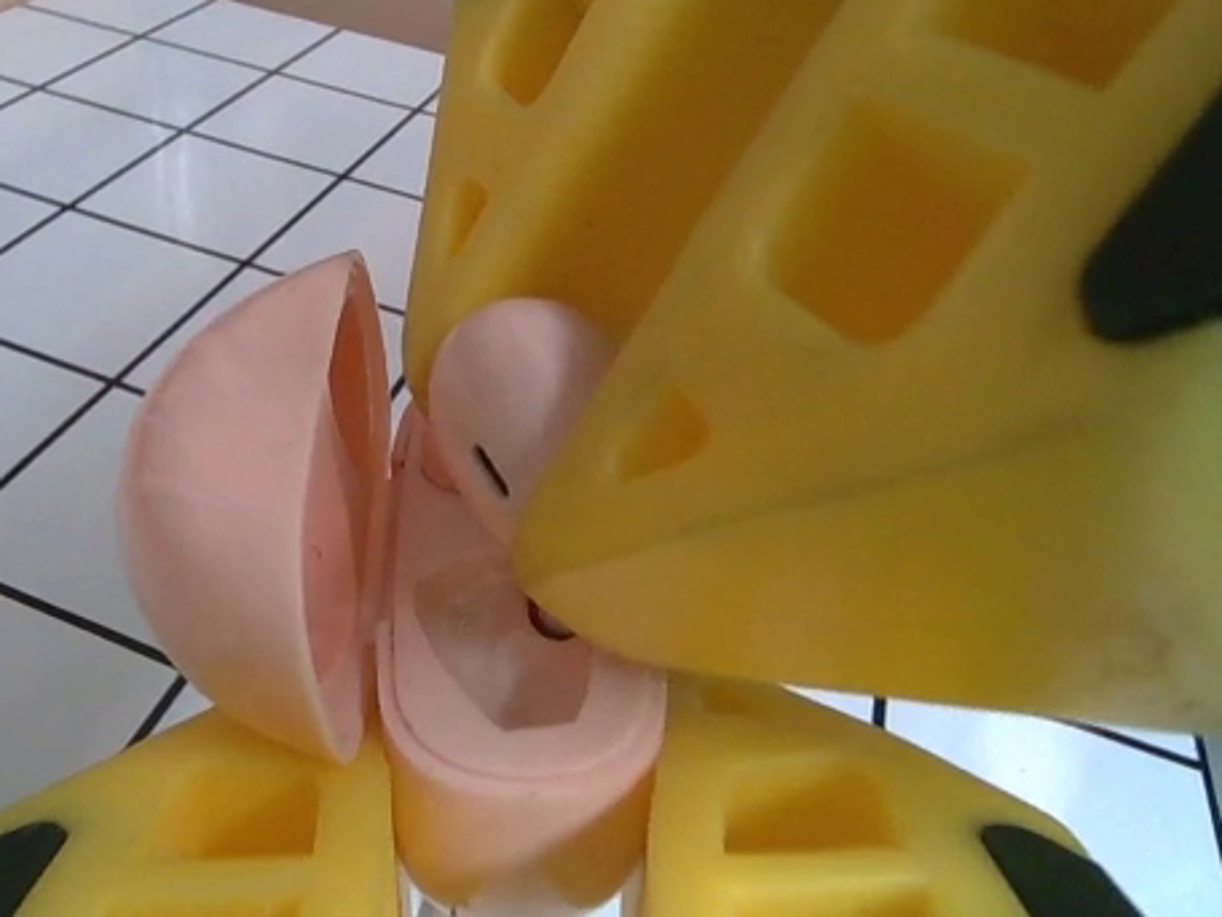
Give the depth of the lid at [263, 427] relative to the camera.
That's 7.1 cm.
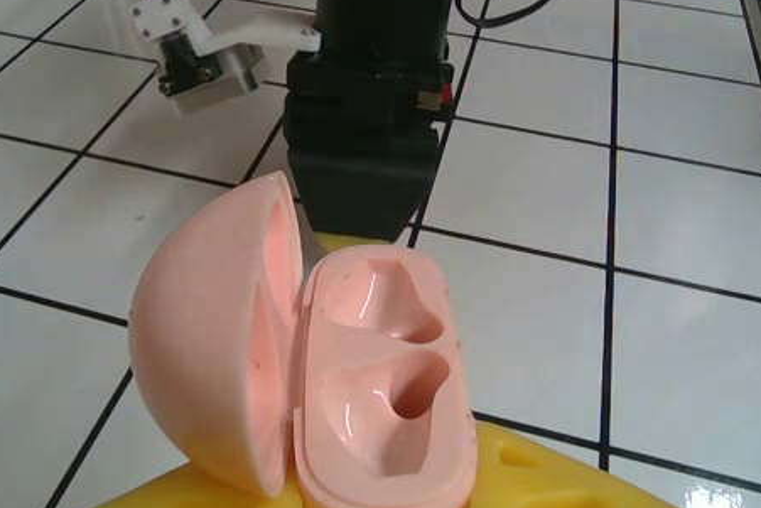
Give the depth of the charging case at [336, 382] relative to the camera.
That's 8.0 cm.
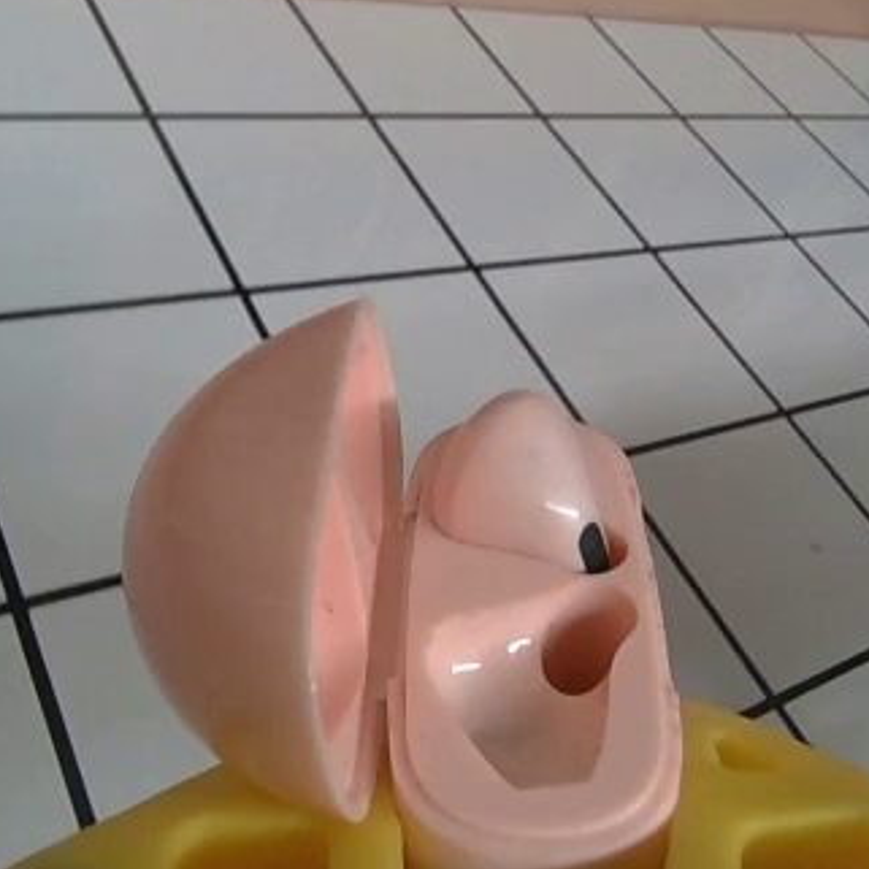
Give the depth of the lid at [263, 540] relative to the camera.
That's 6.7 cm.
